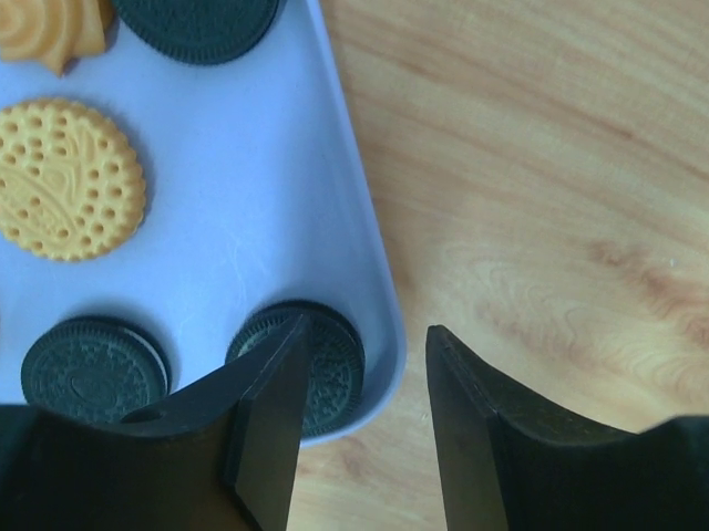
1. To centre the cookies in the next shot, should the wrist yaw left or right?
left
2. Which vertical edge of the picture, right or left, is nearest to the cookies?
left
